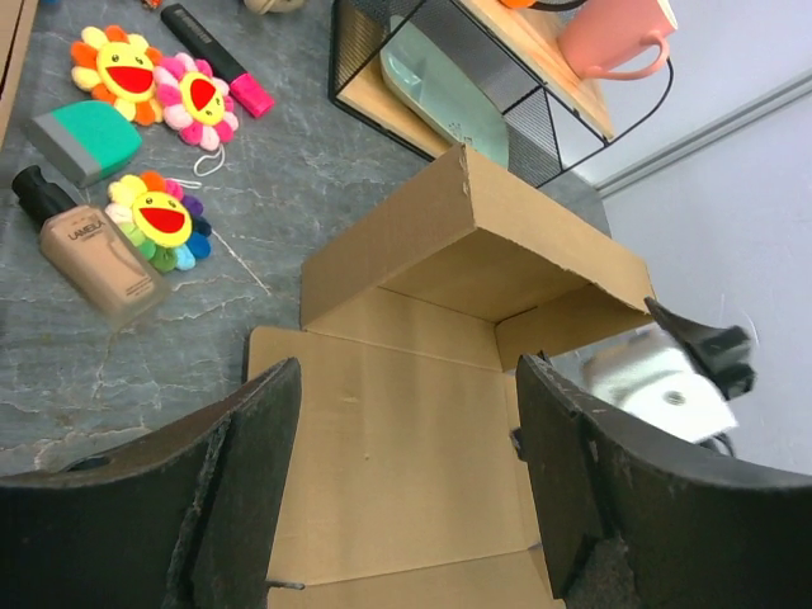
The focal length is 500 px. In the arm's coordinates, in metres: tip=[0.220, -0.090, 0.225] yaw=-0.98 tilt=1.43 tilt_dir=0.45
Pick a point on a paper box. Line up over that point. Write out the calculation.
Paper box: pixel (470, 272)
Where the gripper would land: (162, 468)
Error right in the picture ≈ 0.201 m
Error up in the picture ≈ 0.185 m
Picture right, in the arm's axes = (cos(yaw), sin(yaw)) = (cos(-0.98), sin(-0.98)) = (0.557, -0.830)
Picture up, in the arm's axes = (-sin(yaw), cos(yaw)) = (0.830, 0.557)
Move = error right × picture right + error up × picture up = 0.201 × (0.557, -0.830) + 0.185 × (0.830, 0.557) = (0.266, -0.064) m
New position = tip + move = (0.220, -0.090) + (0.266, -0.064) = (0.486, -0.154) m
Distance to move = √(0.266² + (-0.064)²) = 0.274 m
Lined up before the move (within 0.02 m)? 0.274 ≥ 0.02, so no
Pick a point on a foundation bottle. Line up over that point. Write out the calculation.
Foundation bottle: pixel (83, 244)
Where the gripper would land: (162, 468)
Error right in the picture ≈ -0.078 m
Error up in the picture ≈ 0.108 m
Picture right, in the arm's axes = (cos(yaw), sin(yaw)) = (cos(-0.98), sin(-0.98)) = (0.557, -0.830)
Picture up, in the arm's axes = (-sin(yaw), cos(yaw)) = (0.830, 0.557)
Move = error right × picture right + error up × picture up = -0.078 × (0.557, -0.830) + 0.108 × (0.830, 0.557) = (0.046, 0.125) m
New position = tip + move = (0.220, -0.090) + (0.046, 0.125) = (0.266, 0.035) m
Distance to move = √(0.046² + 0.125²) = 0.133 m
Lined up before the move (within 0.02 m)? 0.133 ≥ 0.02, so no
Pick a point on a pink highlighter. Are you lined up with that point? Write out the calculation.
Pink highlighter: pixel (182, 24)
Where the gripper would land: (162, 468)
Error right in the picture ≈ -0.068 m (measured in the arm's xy plane; from this camera angle, the point appears right of the landing spot)
Error up in the picture ≈ 0.336 m
Picture right, in the arm's axes = (cos(yaw), sin(yaw)) = (cos(-0.98), sin(-0.98)) = (0.557, -0.830)
Picture up, in the arm's axes = (-sin(yaw), cos(yaw)) = (0.830, 0.557)
Move = error right × picture right + error up × picture up = -0.068 × (0.557, -0.830) + 0.336 × (0.830, 0.557) = (0.241, 0.244) m
New position = tip + move = (0.220, -0.090) + (0.241, 0.244) = (0.461, 0.154) m
Distance to move = √(0.241² + 0.244²) = 0.343 m
Lined up (within 0.02 m)? 0.343 ≥ 0.02, so no
